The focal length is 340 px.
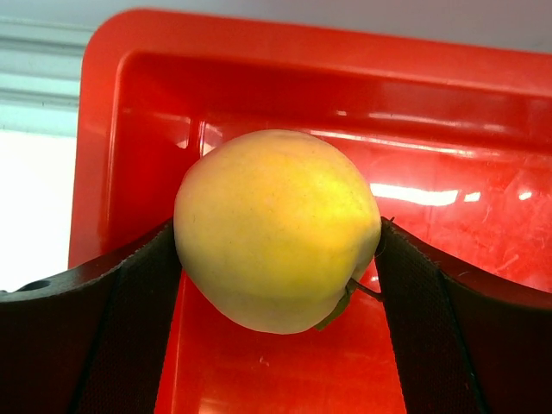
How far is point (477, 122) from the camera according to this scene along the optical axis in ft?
0.498

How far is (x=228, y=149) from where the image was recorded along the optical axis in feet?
0.395

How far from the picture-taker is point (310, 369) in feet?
0.581

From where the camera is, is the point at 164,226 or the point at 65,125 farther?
the point at 65,125

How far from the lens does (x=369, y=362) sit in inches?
2.43

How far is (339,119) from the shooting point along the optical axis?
0.164 meters

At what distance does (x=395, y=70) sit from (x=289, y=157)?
50 mm

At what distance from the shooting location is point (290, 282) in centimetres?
11.1

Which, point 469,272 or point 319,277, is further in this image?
point 319,277

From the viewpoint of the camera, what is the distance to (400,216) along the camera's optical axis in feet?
0.569

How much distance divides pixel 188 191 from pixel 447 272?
0.087 m

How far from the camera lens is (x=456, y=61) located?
120 mm

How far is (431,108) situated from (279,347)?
137mm

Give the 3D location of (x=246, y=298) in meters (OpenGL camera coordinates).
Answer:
(-0.011, -0.030, -0.114)

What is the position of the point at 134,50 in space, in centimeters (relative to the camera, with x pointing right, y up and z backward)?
(-5.2, 5.7, -12.0)

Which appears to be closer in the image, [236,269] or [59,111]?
[236,269]

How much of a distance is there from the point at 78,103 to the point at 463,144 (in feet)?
0.674

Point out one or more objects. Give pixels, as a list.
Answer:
- shallow red plastic tray (259,52)
